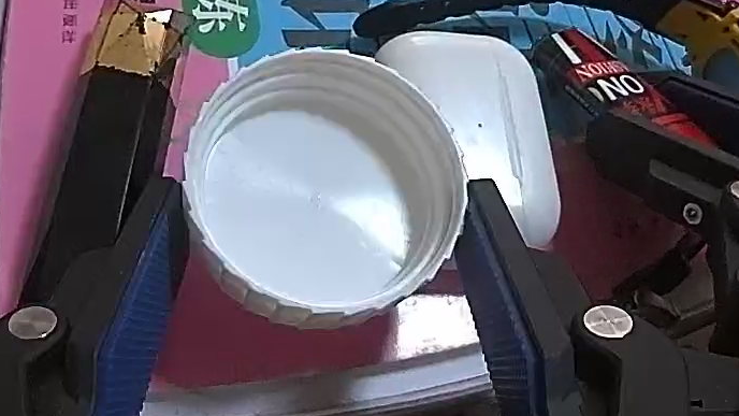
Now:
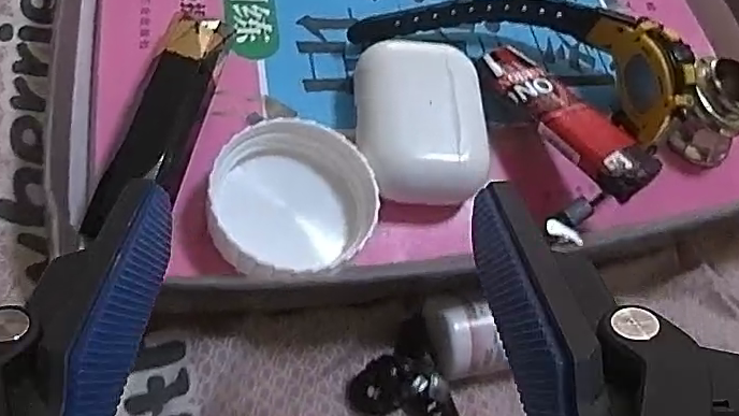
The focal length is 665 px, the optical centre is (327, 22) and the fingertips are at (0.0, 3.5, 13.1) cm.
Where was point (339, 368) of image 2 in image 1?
out of view
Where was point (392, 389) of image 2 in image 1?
out of view
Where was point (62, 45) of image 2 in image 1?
out of view
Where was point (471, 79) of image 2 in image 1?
[528, 82]
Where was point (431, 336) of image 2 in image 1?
out of view
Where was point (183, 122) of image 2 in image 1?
[140, 152]
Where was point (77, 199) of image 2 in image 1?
out of view
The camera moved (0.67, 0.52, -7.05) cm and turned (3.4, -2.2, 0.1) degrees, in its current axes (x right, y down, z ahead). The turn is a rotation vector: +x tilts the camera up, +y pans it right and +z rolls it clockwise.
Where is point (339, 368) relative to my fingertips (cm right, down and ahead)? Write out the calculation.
Same point in image 1: out of view, so can't triangulate
Depth by eye ~ 17.8 cm
Right of the camera ~ 0.3 cm
Down from the camera ~ 10.3 cm
From the fingertips = (right, down, depth) - fingertips = (0.3, 10.3, 17.8) - (0.0, 3.5, 13.1) = (0.3, 6.8, 4.7) cm
Would the fingertips close on that exact spot? no
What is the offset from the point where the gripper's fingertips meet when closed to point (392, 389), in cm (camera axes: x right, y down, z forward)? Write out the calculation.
Same point in image 1: out of view, so can't triangulate
Depth by eye ~ 17.1 cm
Right of the camera ~ 1.9 cm
Down from the camera ~ 10.6 cm
From the fingertips = (right, down, depth) - fingertips = (1.9, 10.6, 17.1) - (0.0, 3.5, 13.1) = (1.9, 7.1, 4.0) cm
Would the fingertips close on that exact spot? no
